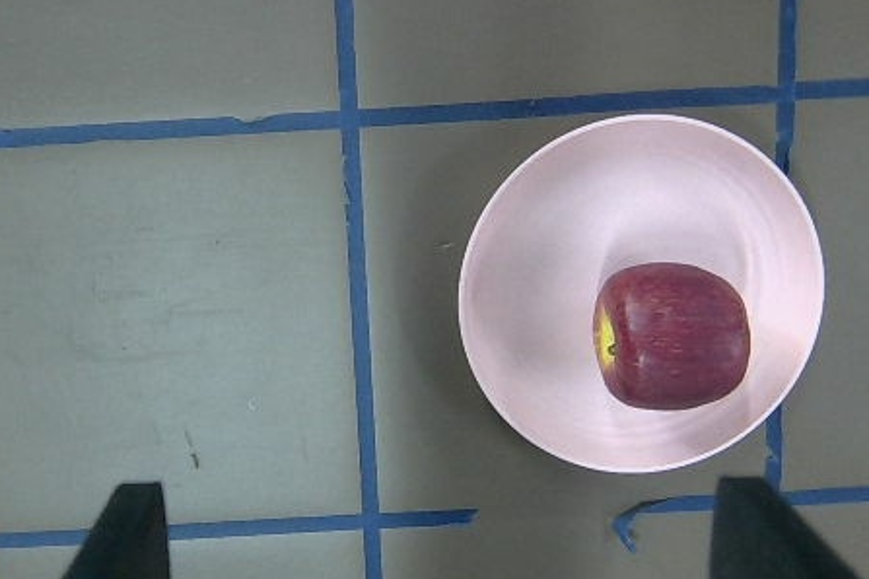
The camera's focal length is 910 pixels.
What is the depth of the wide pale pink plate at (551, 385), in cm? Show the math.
Actual span ≈ 19.7 cm
Edge pixels: (459, 294), (823, 294)
Span in pixels = 823 − 459 = 364 px
Distance = focal length × actual span / span in pixels = 910 × 19.7 / 364 = 49.2 cm
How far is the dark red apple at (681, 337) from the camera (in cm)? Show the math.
Actual span ≈ 7.4 cm
Edge pixels: (595, 337), (749, 337)
Span in pixels = 749 − 595 = 154 px
Distance = focal length × actual span / span in pixels = 910 × 7.4 / 154 = 43.7 cm
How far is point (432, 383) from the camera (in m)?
0.527
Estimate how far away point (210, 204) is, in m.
0.508
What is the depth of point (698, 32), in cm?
49.2
